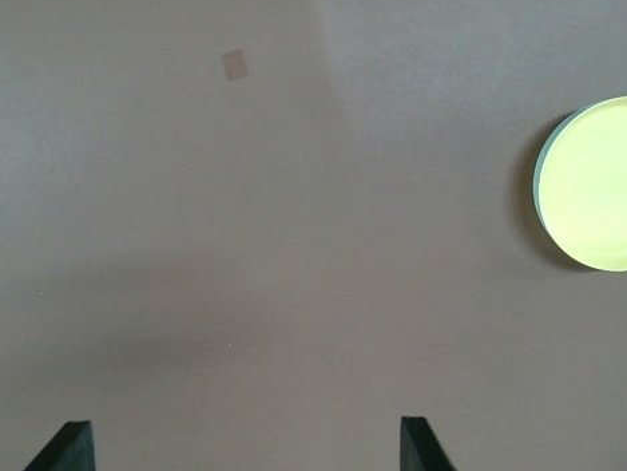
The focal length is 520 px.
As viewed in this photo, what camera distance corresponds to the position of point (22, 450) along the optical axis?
0.615m

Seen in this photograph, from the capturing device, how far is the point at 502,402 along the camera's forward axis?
63.7cm

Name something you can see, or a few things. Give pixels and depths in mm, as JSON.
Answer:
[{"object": "yellow plate", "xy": [624, 181], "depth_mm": 598}, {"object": "table", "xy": [249, 467], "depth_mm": 634}]

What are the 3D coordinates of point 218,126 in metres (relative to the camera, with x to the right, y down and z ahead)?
(-0.105, -0.120, 0.566)

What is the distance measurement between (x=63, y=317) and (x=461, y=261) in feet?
1.538

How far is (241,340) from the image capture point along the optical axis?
0.607 metres

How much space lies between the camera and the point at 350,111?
22.51 inches

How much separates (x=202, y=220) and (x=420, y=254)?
252 mm

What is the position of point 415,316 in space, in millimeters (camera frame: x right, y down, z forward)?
(118, 94, 613)

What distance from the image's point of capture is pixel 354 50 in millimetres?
561

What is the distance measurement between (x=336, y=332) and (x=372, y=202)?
6.19 inches

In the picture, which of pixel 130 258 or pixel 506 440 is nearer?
pixel 130 258

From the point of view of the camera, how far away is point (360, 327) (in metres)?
0.612

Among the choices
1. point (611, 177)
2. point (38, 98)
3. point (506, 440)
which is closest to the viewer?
point (38, 98)

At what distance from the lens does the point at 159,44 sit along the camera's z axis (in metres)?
0.549

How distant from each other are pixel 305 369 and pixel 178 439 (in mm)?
179

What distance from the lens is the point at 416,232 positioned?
1.961 feet

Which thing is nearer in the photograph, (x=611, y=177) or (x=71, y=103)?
(x=71, y=103)
